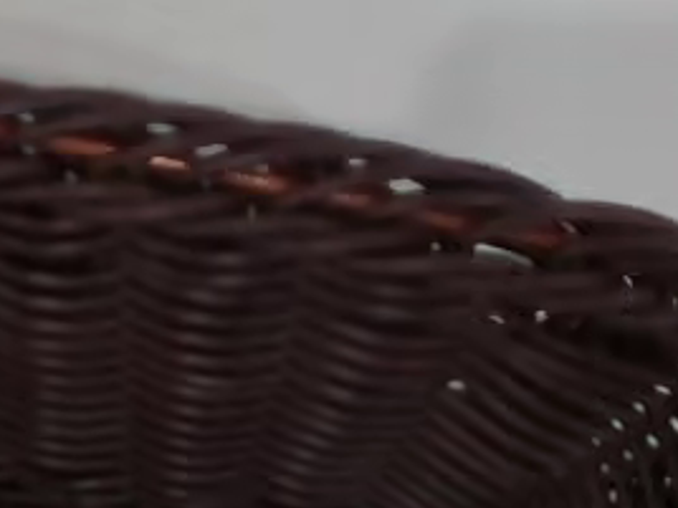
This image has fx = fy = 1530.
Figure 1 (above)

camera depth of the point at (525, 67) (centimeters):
34.8
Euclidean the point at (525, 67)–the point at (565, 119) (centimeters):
1.5
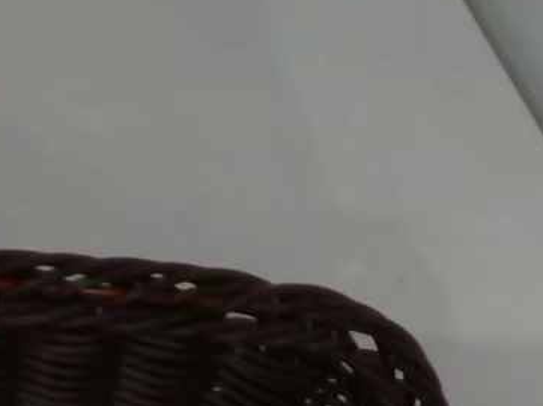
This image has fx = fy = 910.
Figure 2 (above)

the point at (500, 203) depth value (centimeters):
38.8
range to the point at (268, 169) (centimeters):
37.3
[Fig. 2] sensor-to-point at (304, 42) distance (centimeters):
39.6
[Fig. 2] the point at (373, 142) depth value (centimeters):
38.5
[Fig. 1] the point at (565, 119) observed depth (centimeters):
34.6
